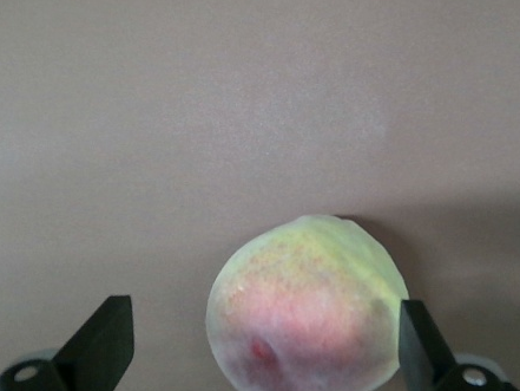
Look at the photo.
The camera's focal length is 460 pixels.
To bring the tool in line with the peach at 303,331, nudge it right.
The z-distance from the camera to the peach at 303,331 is 6.5 inches.
